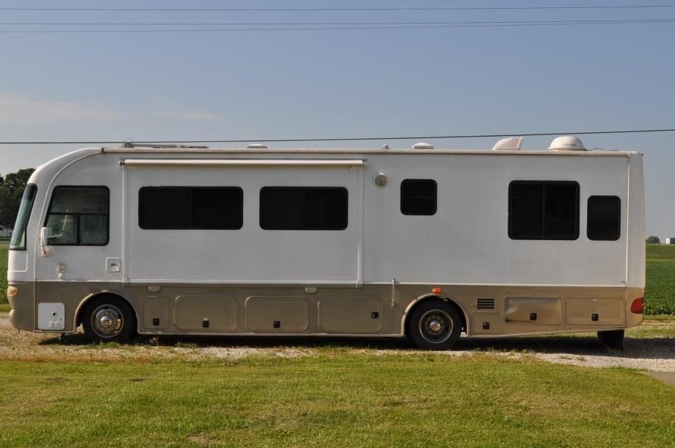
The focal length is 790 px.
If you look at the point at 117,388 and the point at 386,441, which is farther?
the point at 117,388

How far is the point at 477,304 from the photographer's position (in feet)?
40.0

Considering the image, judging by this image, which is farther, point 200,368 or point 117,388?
point 200,368

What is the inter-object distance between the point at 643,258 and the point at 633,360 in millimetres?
1561

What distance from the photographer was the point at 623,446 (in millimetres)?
6127

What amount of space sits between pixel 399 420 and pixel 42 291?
7.49m

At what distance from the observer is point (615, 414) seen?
7275 millimetres

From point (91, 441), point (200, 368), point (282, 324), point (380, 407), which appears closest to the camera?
point (91, 441)

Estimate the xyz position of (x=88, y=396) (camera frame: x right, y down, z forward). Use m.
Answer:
(-2.41, 1.67, 7.59)

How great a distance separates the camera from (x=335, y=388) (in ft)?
27.1

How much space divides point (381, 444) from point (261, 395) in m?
2.07

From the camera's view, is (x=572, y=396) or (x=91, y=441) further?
(x=572, y=396)

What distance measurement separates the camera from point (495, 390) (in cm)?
823

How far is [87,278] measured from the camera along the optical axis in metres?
12.2

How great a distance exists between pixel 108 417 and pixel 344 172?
6.48m

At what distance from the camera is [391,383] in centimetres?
865

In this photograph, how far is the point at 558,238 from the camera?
1224 centimetres

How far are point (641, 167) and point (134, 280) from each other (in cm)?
811

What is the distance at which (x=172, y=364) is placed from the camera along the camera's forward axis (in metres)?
10.3

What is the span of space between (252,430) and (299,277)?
584cm

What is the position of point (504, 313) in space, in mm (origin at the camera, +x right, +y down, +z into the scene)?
(2584, 1389, 12182)

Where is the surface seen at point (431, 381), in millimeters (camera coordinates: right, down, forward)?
(1042, 1746, 8734)

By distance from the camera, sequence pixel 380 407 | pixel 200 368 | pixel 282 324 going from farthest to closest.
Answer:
pixel 282 324 → pixel 200 368 → pixel 380 407
